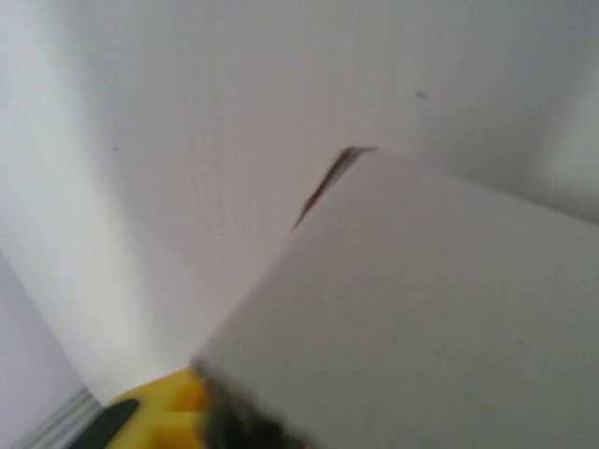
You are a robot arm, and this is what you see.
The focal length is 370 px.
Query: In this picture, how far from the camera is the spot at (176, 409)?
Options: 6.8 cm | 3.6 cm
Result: 6.8 cm
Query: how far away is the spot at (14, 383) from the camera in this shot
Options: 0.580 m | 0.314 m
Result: 0.580 m
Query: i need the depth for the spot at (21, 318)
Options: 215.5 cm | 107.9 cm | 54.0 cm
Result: 54.0 cm
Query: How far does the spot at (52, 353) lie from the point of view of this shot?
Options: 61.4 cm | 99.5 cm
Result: 61.4 cm
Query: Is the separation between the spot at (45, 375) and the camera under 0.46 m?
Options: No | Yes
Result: No
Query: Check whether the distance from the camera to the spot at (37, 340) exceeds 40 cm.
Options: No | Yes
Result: Yes
